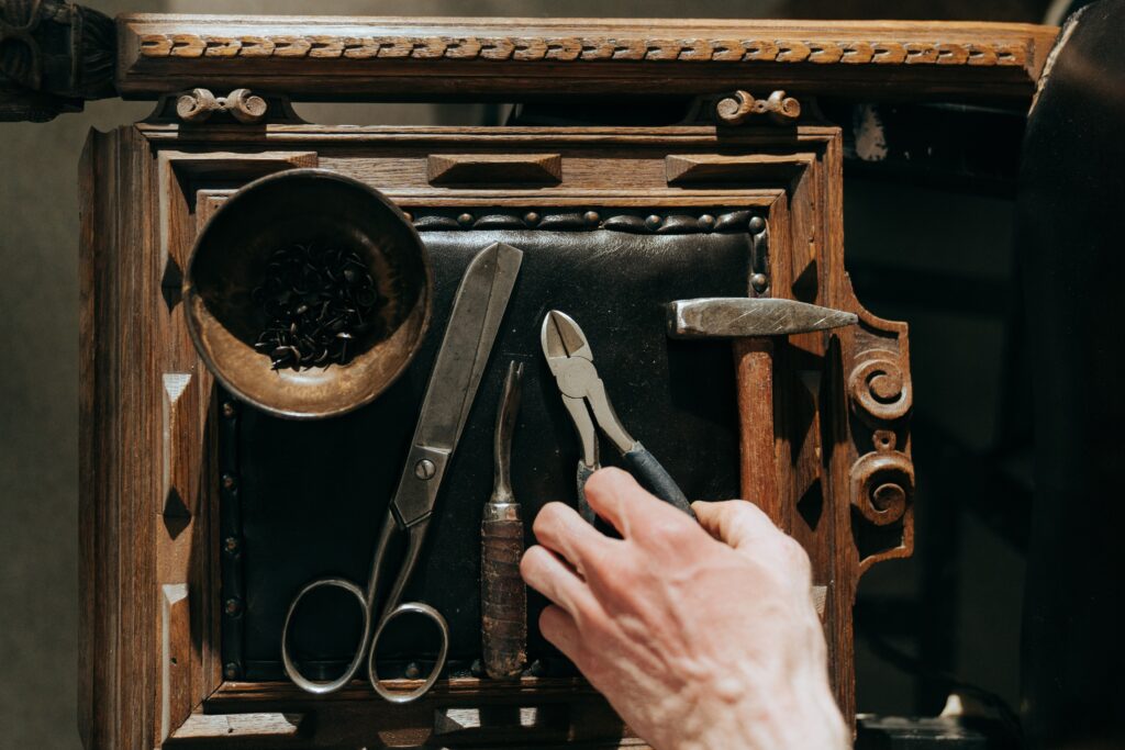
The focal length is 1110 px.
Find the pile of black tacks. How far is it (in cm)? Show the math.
Position in the image: (314, 306)
Edge pixels: (278, 369), (346, 250)
Size in the image = √((346 - 278)² + (369 - 250)²) = 137 px
Real size ≈ 7.0 cm
Distance from the camera = focal length × real size / size in the image = 1110 × 7.0 / 137 = 56.7 cm
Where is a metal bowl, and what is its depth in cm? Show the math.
Position in the image: (246, 270)
Edge pixels: (197, 346), (415, 232)
Size in the image = √((415 - 197)² + (346 - 232)²) = 246 px
Real size ≈ 12.5 cm
Distance from the camera = focal length × real size / size in the image = 1110 × 12.5 / 246 = 56.4 cm
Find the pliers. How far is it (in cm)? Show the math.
Position in the image: (594, 401)
Edge pixels: (545, 320), (689, 515)
Size in the image = √((689 - 545)² + (515 - 320)²) = 242 px
Real size ≈ 12.9 cm
Distance from the camera = focal length × real size / size in the image = 1110 × 12.9 / 242 = 59.2 cm
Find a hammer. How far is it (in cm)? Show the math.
Position in the image: (754, 369)
Edge pixels: (745, 297), (777, 522)
Size in the image = √((777 - 745)² + (522 - 297)²) = 227 px
Real size ≈ 12.1 cm
Distance from the camera = focal length × real size / size in the image = 1110 × 12.1 / 227 = 59.2 cm
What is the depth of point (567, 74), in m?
0.60
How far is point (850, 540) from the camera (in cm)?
61.1
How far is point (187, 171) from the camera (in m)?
0.59
